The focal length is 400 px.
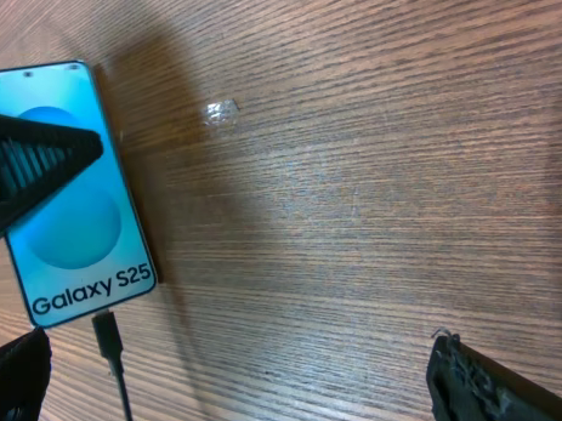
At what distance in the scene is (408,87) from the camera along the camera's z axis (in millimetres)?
143

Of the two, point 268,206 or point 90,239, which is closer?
point 268,206

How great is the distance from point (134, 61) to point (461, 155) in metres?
0.173

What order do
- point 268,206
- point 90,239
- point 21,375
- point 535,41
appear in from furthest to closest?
point 90,239, point 268,206, point 535,41, point 21,375

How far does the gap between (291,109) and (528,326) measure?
11.5 centimetres

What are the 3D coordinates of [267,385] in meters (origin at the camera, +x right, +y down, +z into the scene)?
(-0.007, 0.087, 0.195)

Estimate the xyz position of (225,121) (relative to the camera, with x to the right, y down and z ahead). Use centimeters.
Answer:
(-2.7, -4.2, 18.6)

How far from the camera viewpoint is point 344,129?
0.516 ft

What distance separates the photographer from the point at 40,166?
0.616ft

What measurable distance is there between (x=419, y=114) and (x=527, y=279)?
6.4 centimetres

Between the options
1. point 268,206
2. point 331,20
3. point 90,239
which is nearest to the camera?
point 331,20

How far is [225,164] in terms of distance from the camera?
189mm

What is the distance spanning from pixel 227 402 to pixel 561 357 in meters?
0.153

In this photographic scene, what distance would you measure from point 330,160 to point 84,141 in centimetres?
13.5

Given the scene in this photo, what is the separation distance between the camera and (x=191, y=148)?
199 mm

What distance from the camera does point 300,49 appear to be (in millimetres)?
162

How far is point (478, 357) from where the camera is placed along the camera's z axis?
0.084m

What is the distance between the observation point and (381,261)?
15.7cm

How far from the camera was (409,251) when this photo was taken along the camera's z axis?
15.1 cm

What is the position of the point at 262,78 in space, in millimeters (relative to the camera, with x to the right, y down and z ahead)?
(-8, -58, 172)

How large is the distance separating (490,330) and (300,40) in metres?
0.129

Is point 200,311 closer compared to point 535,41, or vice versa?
point 535,41

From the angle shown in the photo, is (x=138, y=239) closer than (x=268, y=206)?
No
